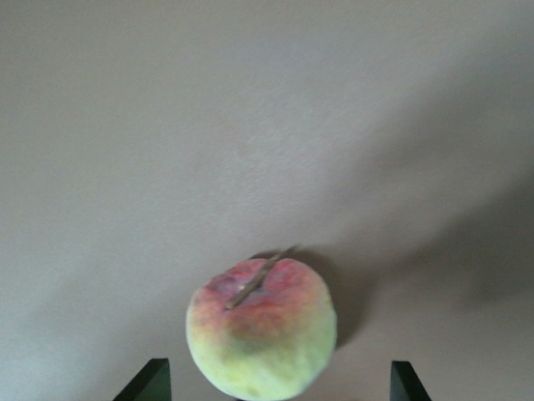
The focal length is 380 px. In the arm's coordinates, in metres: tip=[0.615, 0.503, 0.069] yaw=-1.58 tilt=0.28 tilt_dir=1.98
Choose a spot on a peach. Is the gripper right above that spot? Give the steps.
Peach: pixel (261, 329)
Going straight down, the gripper lands at: (292, 353)
Offset right in the picture ~ -0.015 m
Offset up in the picture ~ 0.011 m
Picture right, in the arm's axes = (cos(yaw), sin(yaw)) = (cos(-1.58), sin(-1.58)) = (-0.009, -1.000)
Picture up, in the arm's axes = (-sin(yaw), cos(yaw)) = (1.000, -0.009)
Move = offset right * picture right + offset up * picture up = -0.015 * (-0.009, -1.000) + 0.011 * (1.000, -0.009) = (0.011, 0.015) m
Goal = tip + move = (0.615, 0.503) + (0.011, 0.015) = (0.626, 0.518) m
Length of the move = sqrt(0.011**2 + 0.015**2) = 0.019 m
Lined up (within 0.02 m)? 0.019 < 0.02, so yes
